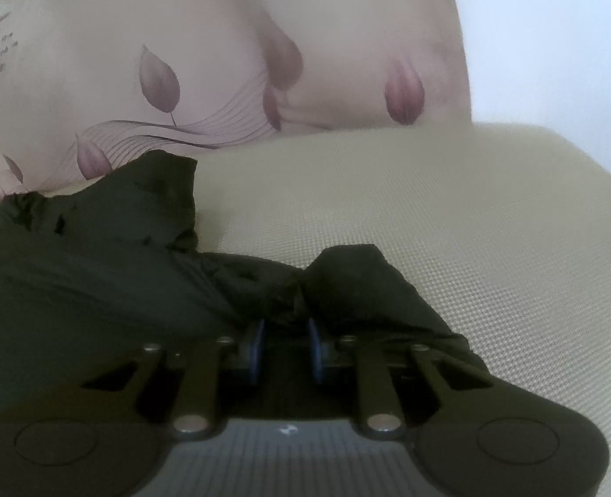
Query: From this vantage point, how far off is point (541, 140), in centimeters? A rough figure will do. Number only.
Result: 35
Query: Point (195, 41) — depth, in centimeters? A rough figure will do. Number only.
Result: 31
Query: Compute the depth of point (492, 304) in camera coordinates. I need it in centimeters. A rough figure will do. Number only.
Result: 17
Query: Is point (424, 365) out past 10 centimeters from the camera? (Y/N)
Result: N
